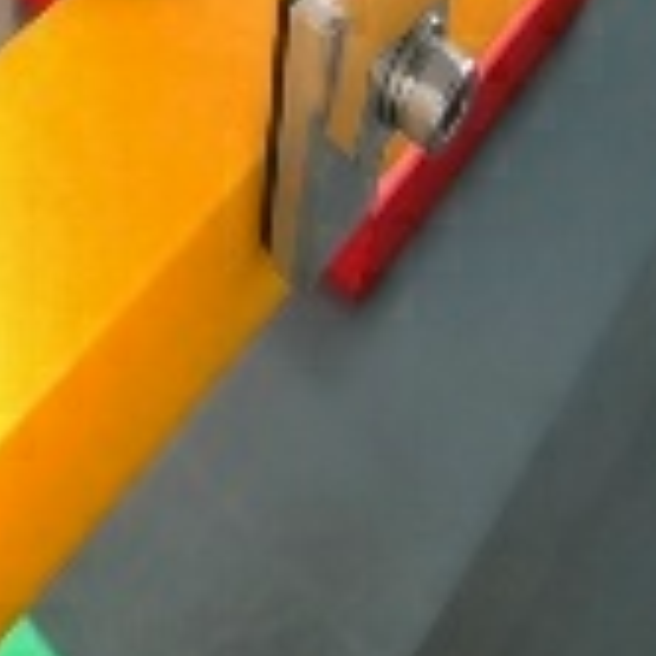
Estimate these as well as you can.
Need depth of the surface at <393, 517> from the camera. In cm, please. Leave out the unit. 38.4
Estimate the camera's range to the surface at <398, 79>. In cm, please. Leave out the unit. 12.2
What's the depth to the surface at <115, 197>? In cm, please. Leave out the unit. 13.0
